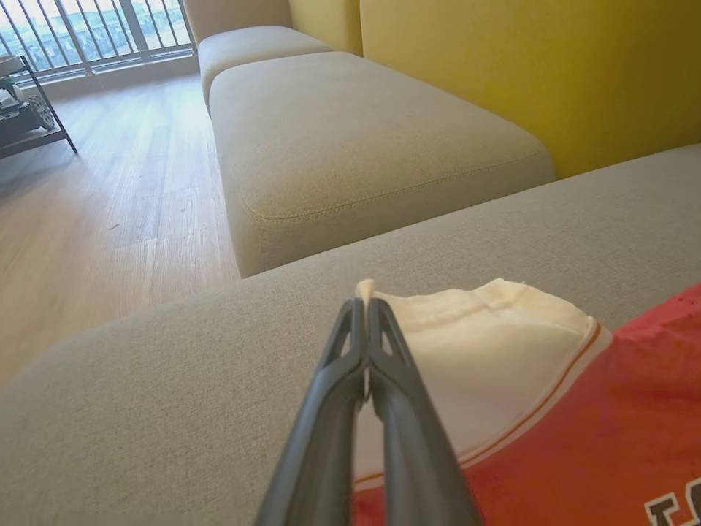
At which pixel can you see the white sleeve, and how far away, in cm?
(495, 343), 13.8 cm

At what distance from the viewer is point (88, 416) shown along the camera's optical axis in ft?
0.861

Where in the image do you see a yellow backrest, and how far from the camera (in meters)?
[553, 66], 0.597 meters

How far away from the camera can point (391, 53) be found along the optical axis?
1.146m

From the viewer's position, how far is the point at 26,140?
5.900ft

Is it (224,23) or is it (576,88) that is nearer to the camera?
(576,88)

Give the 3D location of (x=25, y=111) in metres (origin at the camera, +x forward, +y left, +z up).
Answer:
(1.956, 1.822, 0.850)

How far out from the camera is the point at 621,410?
0.638 feet

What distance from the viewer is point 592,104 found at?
562 millimetres

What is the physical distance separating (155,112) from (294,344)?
95.37 inches

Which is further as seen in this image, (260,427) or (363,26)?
(363,26)

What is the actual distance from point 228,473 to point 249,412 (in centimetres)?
3.8

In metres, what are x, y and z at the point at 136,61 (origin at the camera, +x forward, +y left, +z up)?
(2.972, 1.815, 1.705)

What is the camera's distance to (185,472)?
8.60 inches

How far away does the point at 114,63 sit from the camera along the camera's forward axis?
294.9 cm

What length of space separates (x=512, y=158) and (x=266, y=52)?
3.961 feet

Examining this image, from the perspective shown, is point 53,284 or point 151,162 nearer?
point 53,284

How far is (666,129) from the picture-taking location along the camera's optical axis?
0.589 m

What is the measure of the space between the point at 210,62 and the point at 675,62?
1.565m
